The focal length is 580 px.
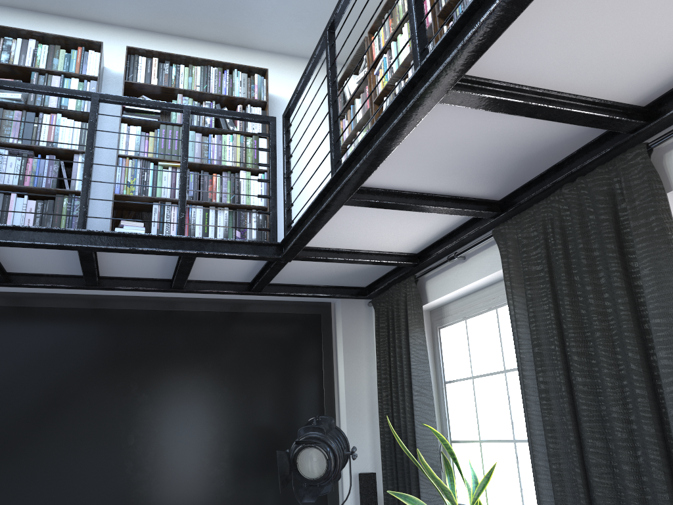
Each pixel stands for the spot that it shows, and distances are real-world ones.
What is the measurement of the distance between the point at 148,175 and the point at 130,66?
34.1 inches

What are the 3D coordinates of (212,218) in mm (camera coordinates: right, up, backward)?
(-848, 72, -3984)

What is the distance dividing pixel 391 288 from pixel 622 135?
2002mm

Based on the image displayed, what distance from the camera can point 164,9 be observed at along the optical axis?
14.3 ft

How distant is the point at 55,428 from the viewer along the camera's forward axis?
3601 mm

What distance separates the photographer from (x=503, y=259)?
2759mm

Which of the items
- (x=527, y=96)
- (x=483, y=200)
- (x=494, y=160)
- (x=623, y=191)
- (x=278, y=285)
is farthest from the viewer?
(x=278, y=285)

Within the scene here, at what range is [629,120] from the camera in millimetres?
2005

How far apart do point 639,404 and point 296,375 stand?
2672mm

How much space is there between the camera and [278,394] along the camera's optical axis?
4115mm

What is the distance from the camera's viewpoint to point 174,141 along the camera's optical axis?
13.3 feet

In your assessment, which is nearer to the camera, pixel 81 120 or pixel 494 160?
pixel 494 160

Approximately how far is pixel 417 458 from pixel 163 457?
1.64 meters

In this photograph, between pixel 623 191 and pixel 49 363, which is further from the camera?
pixel 49 363

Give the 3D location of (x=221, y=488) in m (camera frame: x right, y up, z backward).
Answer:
(-0.75, -1.69, -3.80)

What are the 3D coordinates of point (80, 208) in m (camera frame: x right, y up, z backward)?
(-1.35, 0.11, -3.06)

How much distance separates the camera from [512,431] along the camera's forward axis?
9.66 ft

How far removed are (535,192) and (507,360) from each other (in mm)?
971

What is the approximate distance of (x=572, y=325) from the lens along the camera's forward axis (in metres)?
2.25

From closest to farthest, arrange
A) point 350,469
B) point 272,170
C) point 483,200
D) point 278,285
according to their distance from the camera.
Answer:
1. point 483,200
2. point 350,469
3. point 272,170
4. point 278,285

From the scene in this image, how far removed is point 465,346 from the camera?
344 centimetres

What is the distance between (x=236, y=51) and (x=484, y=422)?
3408mm

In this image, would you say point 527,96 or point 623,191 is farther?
point 623,191
